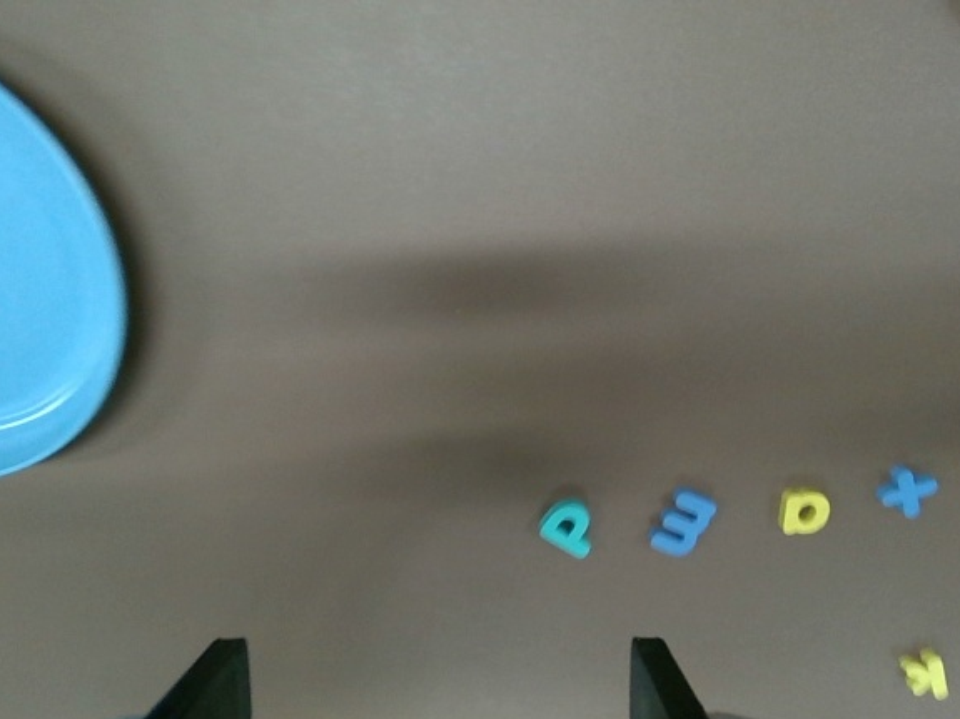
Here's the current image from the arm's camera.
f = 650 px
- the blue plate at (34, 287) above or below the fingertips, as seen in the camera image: above
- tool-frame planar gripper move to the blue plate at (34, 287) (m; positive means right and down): (-0.19, -0.11)
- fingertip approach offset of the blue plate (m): 0.14
